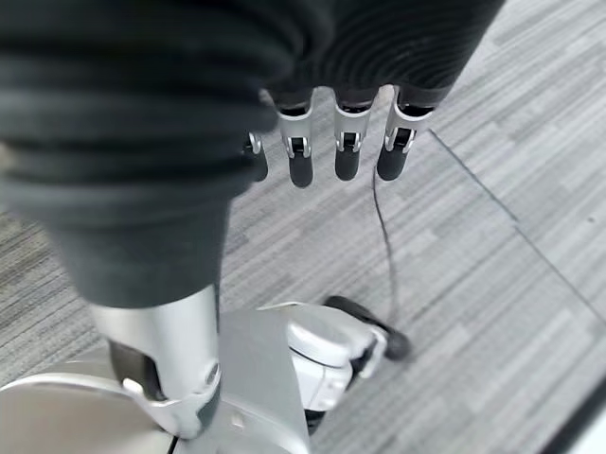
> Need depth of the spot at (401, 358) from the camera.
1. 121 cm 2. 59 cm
2
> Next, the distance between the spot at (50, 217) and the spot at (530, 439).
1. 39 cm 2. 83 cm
2
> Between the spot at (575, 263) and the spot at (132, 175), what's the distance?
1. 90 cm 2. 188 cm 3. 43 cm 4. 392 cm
1
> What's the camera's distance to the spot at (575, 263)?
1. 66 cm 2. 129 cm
1
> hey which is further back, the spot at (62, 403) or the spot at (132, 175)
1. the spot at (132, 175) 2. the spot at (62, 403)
2
